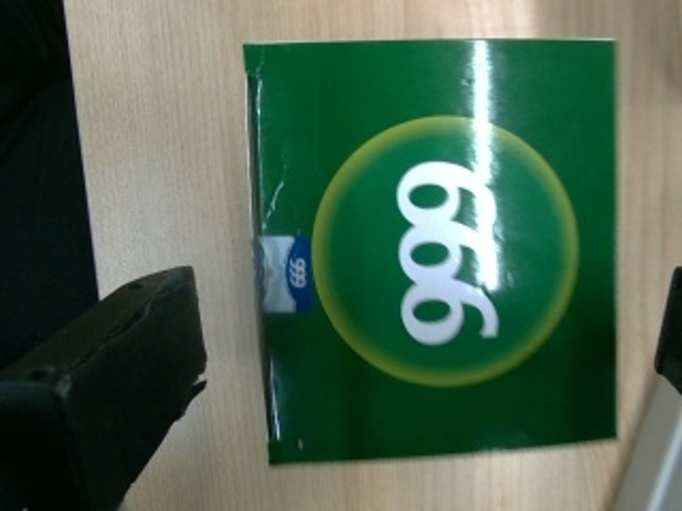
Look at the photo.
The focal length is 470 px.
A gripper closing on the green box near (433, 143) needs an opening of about 7.3cm.
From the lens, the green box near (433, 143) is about 9.1cm away.
